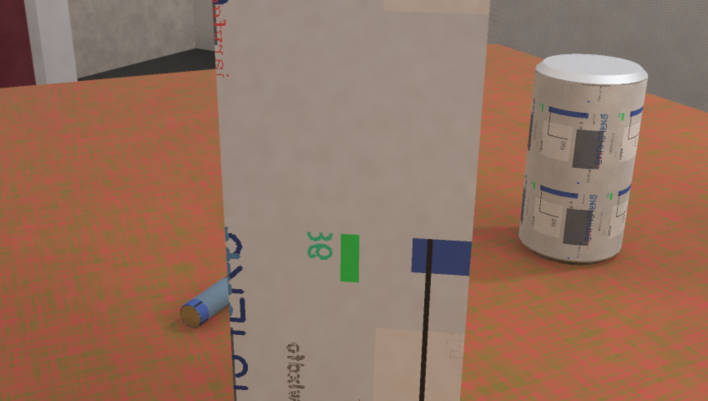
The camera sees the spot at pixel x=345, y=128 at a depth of 9.4 in.
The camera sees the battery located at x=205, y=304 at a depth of 16.9 in.
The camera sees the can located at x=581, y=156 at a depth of 18.6 in.
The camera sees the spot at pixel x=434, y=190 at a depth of 9.6 in.
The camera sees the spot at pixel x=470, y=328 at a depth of 17.0 in.
